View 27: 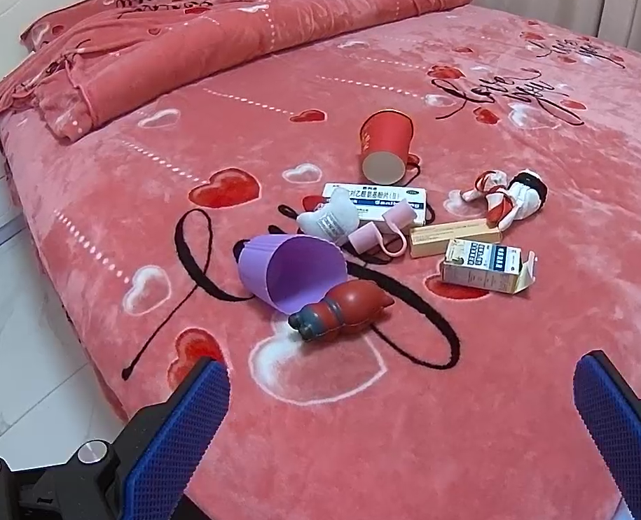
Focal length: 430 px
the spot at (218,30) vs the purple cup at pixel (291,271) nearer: The purple cup at pixel (291,271)
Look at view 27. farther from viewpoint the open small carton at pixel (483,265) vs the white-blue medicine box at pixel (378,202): The white-blue medicine box
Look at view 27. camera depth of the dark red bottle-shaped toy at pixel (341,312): 13 inches
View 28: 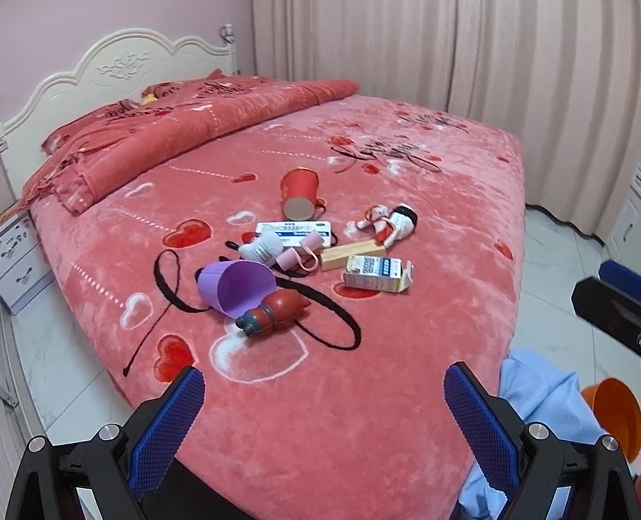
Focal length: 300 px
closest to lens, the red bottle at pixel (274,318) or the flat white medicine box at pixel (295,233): The red bottle
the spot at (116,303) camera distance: 14 inches
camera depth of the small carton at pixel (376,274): 14 inches
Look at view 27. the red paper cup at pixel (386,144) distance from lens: 19 inches
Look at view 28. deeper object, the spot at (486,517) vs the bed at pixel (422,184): The bed at pixel (422,184)
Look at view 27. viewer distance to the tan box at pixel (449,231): 16 inches
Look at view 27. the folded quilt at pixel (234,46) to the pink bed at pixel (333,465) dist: 36 inches
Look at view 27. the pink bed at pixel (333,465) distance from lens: 10 inches
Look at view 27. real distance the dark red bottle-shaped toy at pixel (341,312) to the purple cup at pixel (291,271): 2 inches
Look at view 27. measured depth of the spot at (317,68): 36 inches
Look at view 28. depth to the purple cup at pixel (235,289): 13 inches
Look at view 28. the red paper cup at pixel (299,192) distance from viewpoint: 19 inches
